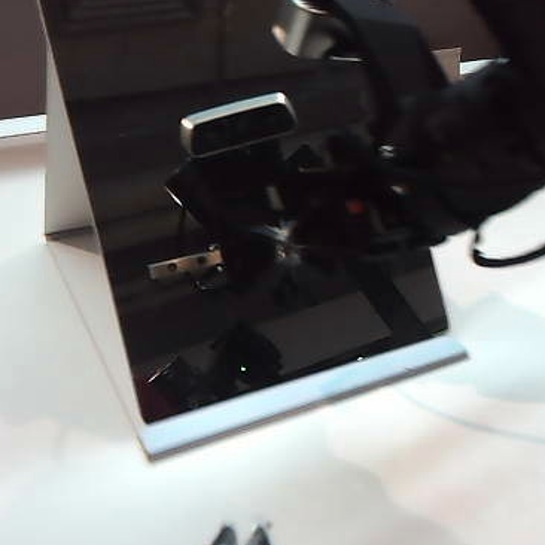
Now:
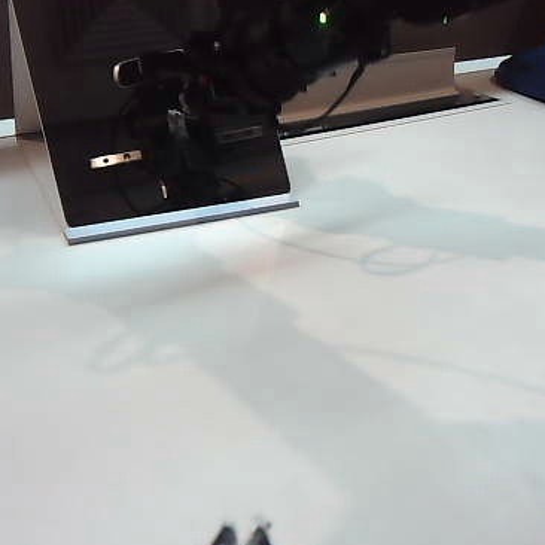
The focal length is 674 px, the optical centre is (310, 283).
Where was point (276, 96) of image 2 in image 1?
moved
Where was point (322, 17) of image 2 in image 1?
moved
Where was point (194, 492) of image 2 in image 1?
[205, 489]
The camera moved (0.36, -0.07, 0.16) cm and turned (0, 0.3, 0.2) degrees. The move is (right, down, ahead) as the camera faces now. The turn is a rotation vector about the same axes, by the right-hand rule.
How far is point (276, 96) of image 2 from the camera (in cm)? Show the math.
Same point in image 1: it moved, so can't triangulate
Estimated depth ~ 47.6 cm
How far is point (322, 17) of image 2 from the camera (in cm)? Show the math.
Same point in image 1: it moved, so can't triangulate
Estimated depth ~ 39.8 cm
